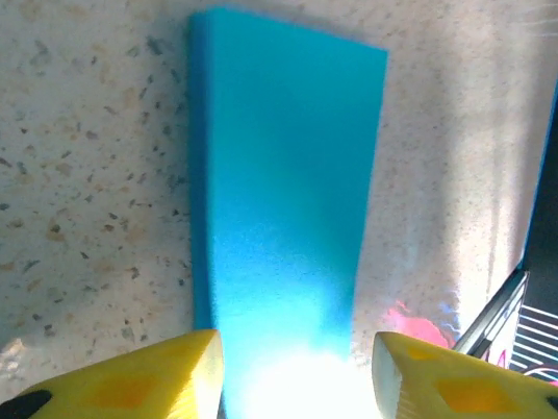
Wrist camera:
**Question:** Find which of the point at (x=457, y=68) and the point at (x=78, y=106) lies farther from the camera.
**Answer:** It's the point at (x=457, y=68).

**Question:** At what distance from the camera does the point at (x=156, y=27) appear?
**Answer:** About 10 cm from the camera.

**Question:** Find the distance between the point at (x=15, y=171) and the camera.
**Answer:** That's 9 cm.

